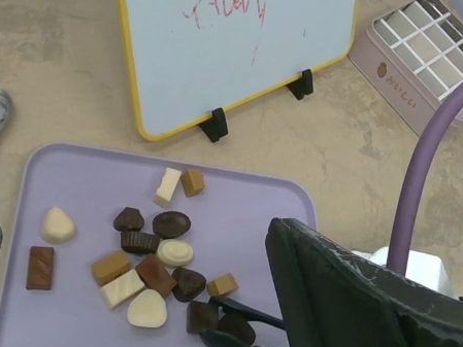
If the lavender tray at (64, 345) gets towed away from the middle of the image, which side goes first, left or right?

Left.

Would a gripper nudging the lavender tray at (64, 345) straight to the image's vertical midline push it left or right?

Right.

